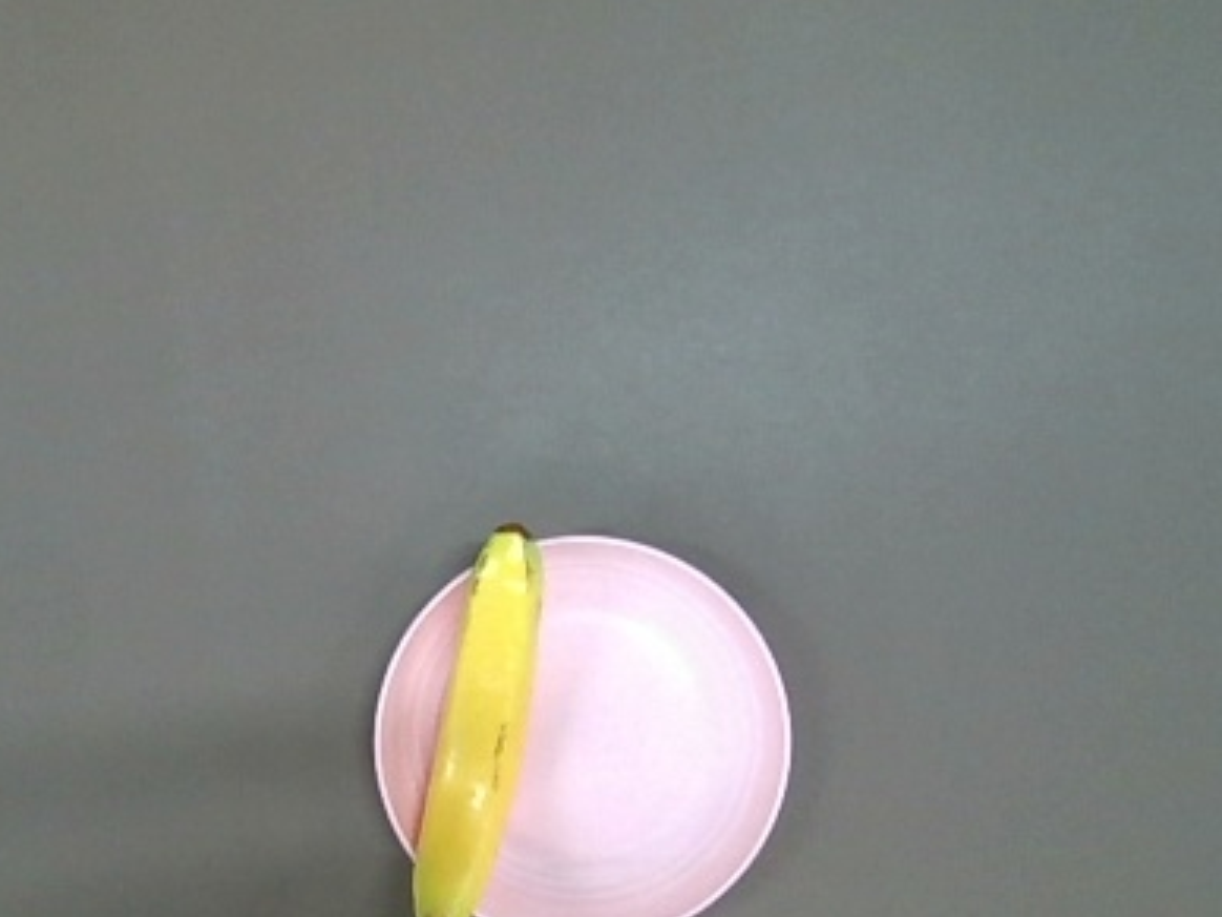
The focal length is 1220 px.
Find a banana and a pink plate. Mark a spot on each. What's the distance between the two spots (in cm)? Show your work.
Banana: pixel (480, 751), depth ≈ 55.5 cm
Pink plate: pixel (647, 808), depth ≈ 59.5 cm
Gap across the image ≈ 8.8 cm
Depth gap = 59.5 − 55.5 = 4.0 cm
Total distance = √(gap across the image² + depth gap²) = √(8.8² + 4.0²) = 9.7 cm
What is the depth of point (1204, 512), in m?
0.58
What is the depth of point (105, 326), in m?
0.60
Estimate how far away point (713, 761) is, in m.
0.59
